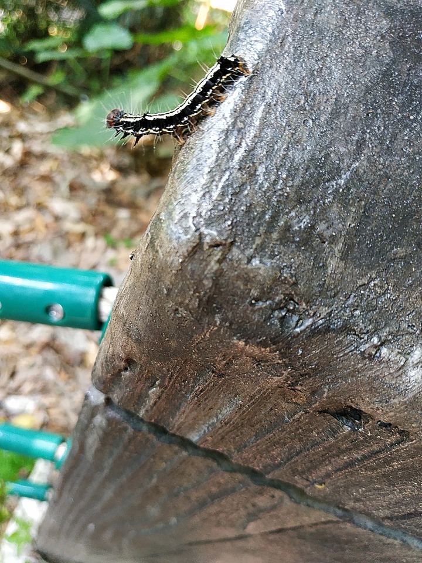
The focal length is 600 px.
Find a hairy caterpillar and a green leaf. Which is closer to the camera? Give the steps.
Hairy caterpillar: pixel (185, 109), depth ≈ 16.2 cm
Green leaf: pixel (105, 103), depth ≈ 47.9 cm
Depths: 16.2 < 47.9
Closer: hairy caterpillar
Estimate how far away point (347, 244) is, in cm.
15.2
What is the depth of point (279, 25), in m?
0.15
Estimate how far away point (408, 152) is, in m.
0.15
